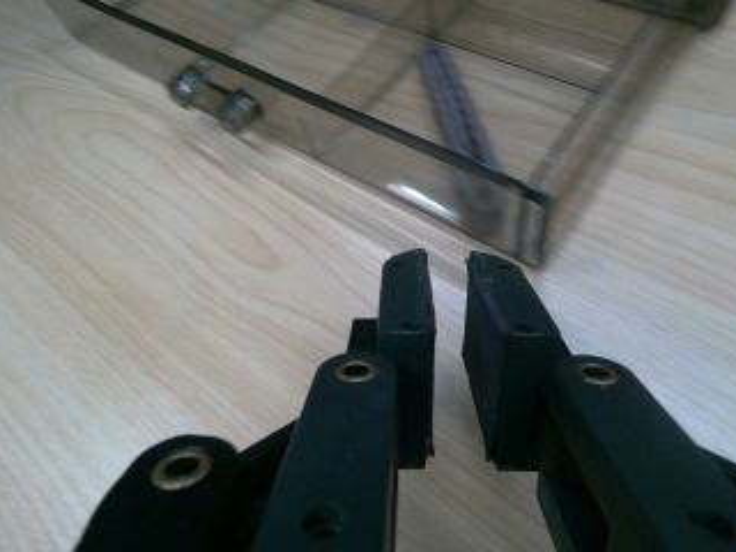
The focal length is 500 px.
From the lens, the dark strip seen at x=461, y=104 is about 15.9cm away.
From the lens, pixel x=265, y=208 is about 15.7cm away.
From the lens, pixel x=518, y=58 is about 17.0cm away.
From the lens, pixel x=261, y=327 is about 13.6cm away.
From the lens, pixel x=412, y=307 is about 8.0cm away.
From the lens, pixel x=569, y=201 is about 13.7cm away.
